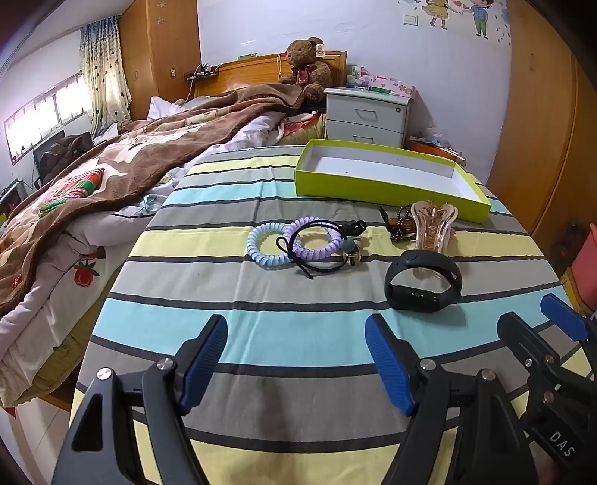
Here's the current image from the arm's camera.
Is it more than 79 cm from the camera to the empty lime-green box at 388,175? (yes/no)
no
distance from camera to the white nightstand at 368,116 in cm? Just the number.
88.8
If I'm looking through this camera, how far away is the surface at 252,283 in cm? Just the number.
19.1
At what distance from the camera does the brown blanket at 112,168 appear in cm? Just the number.
61.8
Now determine: the surface at 453,282 or the black wristband at 424,284, which is farther from the camera?
black wristband at 424,284
Camera distance of the surface at 142,168 in cm? Just the number.
52.3
